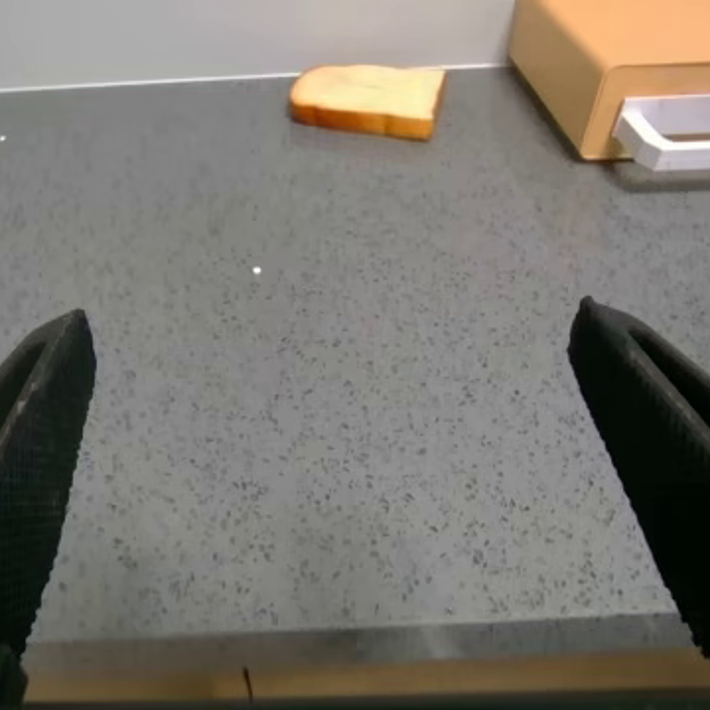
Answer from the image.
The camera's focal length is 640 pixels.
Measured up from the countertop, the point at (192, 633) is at 0 inches.
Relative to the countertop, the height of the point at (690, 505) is 9 inches.
